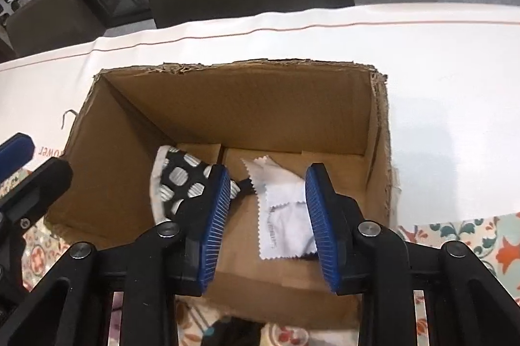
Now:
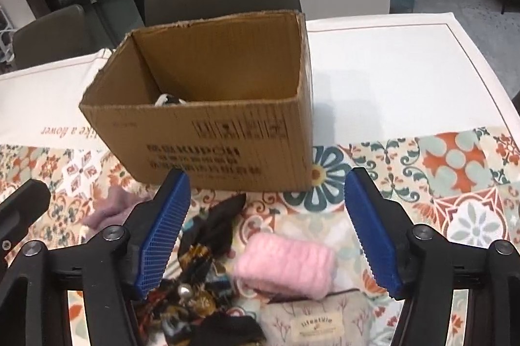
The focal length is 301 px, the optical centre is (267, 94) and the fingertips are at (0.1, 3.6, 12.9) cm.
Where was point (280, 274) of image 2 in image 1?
out of view
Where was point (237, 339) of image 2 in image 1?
out of view
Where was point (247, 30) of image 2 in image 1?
[283, 83]
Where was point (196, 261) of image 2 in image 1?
out of view
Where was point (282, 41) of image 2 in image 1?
[344, 101]
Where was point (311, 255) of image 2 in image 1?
out of view
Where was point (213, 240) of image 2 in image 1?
out of view
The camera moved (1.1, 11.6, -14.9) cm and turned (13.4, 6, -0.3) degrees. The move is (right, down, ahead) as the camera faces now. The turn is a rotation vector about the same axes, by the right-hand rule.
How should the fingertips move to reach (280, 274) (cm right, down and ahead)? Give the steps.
Same point in image 1: out of view, so can't triangulate
Estimated depth ≈ 22.5 cm
Right of the camera ≈ 1.1 cm
Down from the camera ≈ 15.6 cm
Offset = (right, down, depth) - fingertips = (1.1, 15.6, 22.5) - (0.1, 3.6, 12.9) = (1.0, 12.0, 9.6) cm
Between the fingers? no
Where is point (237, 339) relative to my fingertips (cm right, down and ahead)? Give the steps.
Same point in image 1: out of view, so can't triangulate
Estimated depth ≈ 18.6 cm
Right of the camera ≈ -2.5 cm
Down from the camera ≈ 20.3 cm
Offset = (right, down, depth) - fingertips = (-2.5, 20.3, 18.6) - (0.1, 3.6, 12.9) = (-2.6, 16.7, 5.7) cm
Between the fingers? no
